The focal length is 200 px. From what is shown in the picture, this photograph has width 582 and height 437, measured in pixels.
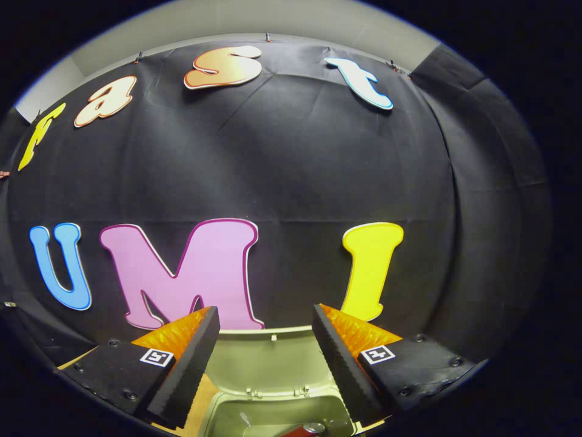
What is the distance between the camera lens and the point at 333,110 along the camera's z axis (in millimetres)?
373

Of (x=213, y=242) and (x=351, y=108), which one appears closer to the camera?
(x=213, y=242)

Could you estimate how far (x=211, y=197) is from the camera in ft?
1.063

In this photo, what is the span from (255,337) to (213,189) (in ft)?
0.906

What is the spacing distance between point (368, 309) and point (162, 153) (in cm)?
60.9

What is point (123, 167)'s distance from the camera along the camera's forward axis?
0.902ft

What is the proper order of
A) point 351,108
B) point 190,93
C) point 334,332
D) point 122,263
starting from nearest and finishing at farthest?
point 334,332 → point 122,263 → point 190,93 → point 351,108

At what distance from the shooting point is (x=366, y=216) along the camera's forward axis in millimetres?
388

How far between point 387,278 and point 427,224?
197 mm

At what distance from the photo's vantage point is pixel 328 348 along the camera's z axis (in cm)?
9.1

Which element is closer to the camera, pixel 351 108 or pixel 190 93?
pixel 190 93

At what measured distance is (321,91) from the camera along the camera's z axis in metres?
0.368

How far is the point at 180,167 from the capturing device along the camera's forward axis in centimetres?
30.9

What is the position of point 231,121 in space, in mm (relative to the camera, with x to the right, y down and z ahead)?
(-109, -220, 328)

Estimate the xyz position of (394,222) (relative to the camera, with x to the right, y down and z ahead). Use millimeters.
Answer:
(240, 8, 406)

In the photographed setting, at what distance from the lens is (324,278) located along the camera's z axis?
377 mm

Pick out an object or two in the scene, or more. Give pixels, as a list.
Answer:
- pale green plastic bin (269, 413)

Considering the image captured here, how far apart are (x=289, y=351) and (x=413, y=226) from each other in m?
0.425
